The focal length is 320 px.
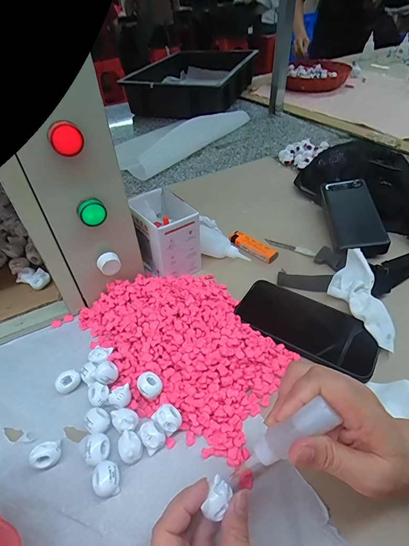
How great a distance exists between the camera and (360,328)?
377mm

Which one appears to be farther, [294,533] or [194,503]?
[294,533]

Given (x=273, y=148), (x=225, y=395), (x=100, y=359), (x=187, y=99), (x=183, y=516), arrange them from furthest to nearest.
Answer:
(x=187, y=99), (x=273, y=148), (x=100, y=359), (x=225, y=395), (x=183, y=516)

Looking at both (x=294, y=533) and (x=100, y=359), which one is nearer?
(x=294, y=533)

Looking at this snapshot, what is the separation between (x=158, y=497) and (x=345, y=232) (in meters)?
0.442

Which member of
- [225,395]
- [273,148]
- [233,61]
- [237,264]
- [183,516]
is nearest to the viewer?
[183,516]

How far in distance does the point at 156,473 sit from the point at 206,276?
25.0 centimetres

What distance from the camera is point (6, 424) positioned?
32.0 cm

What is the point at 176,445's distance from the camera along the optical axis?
30.1 centimetres

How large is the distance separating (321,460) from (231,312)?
0.198 metres

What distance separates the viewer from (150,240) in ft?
1.366

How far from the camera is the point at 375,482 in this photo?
0.645 feet

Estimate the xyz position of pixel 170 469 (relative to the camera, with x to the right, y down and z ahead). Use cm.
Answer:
(-3.1, 17.5, 28.7)

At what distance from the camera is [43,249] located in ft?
1.132

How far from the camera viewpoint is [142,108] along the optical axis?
97.2 cm

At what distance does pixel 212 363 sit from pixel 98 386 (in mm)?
118

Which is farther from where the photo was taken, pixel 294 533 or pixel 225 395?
pixel 225 395

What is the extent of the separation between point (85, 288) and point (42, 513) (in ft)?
0.741

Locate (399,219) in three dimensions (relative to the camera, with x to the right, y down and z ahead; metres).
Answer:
(0.312, -0.086, 0.516)

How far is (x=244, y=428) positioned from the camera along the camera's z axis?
0.310m

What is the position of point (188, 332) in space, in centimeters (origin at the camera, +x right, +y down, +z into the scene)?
(-1.7, 6.4, 34.7)

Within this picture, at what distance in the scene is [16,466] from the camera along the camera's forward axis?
0.293 meters

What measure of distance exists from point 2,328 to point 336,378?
1.257 feet
